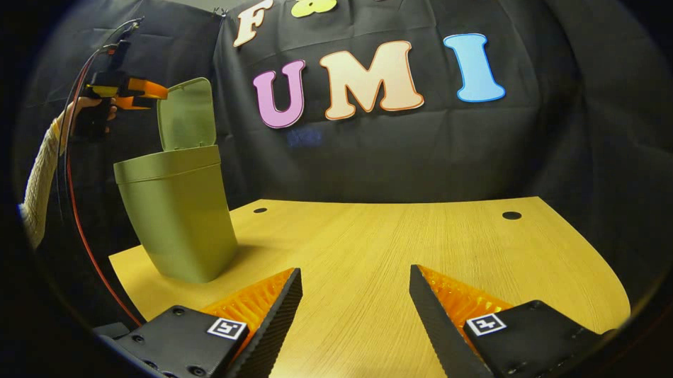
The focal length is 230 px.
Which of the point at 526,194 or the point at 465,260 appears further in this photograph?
the point at 526,194

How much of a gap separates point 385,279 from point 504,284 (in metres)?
0.196

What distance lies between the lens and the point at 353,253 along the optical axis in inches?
17.73

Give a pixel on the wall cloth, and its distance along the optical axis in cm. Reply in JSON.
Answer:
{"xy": [397, 143], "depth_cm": 72.6}

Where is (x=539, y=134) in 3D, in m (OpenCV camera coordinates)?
(0.639, -0.197, 0.512)

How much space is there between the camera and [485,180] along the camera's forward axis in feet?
2.072

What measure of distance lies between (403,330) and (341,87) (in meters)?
0.807

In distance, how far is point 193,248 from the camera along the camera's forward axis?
0.355 meters

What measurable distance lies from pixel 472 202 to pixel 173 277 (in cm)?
84.2

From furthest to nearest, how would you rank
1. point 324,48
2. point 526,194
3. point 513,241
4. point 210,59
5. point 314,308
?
point 210,59 > point 324,48 > point 526,194 > point 513,241 > point 314,308

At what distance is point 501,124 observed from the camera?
1.841 feet

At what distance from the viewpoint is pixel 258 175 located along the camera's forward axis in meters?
1.056

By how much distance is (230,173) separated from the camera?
1165 mm

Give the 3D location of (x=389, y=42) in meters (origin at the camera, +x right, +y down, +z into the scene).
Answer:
(0.175, -0.577, 0.643)

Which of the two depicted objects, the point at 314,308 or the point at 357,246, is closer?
the point at 314,308

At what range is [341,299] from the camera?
1.027 ft

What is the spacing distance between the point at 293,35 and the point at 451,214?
1013mm

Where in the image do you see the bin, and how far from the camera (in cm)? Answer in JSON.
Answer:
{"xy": [176, 221], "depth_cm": 33.2}

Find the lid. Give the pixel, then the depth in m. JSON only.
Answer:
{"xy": [186, 115], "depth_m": 0.456}

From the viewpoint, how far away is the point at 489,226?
45.9cm
